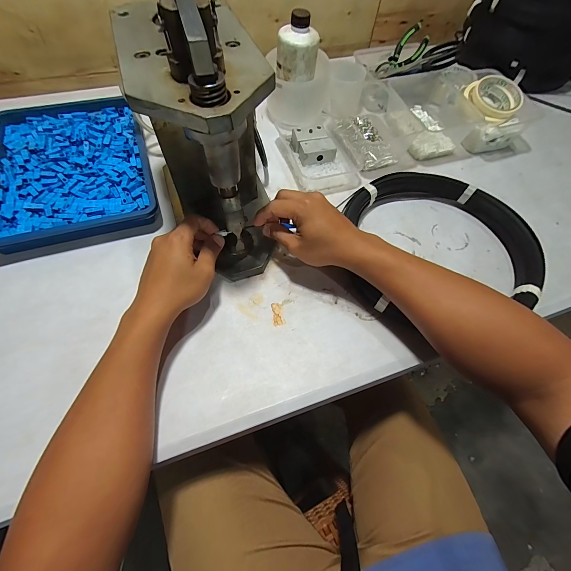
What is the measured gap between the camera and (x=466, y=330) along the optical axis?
11.31 inches

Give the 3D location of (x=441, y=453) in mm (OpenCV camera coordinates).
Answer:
(236, 253, 431)

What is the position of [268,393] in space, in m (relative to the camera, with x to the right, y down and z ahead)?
(-0.020, 0.125, 0.332)

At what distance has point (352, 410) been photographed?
0.518 metres

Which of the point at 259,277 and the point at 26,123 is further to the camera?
the point at 26,123

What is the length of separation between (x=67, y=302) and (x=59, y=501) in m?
0.246

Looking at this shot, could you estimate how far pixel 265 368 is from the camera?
0.346 m

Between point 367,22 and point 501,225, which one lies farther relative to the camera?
point 367,22

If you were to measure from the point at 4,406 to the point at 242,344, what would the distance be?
0.266 meters

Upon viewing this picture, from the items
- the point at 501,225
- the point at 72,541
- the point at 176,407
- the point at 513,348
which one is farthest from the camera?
the point at 501,225

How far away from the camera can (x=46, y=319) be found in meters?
0.369

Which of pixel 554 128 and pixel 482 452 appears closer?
pixel 554 128

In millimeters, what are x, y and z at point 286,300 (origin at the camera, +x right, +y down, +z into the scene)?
(1, 21, 396)

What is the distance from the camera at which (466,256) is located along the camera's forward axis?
0.442 metres

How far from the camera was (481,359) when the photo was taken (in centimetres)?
28.7

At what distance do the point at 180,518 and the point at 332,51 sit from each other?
3.610 ft

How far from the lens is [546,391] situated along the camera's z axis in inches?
10.19

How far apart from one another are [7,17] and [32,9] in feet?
0.168

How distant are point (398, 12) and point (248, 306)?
961 mm

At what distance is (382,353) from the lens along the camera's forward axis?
35.9 cm

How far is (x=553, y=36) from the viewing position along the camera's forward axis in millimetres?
649

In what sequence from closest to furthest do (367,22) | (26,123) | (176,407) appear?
(176,407) < (26,123) < (367,22)

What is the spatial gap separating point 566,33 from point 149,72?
91.6cm
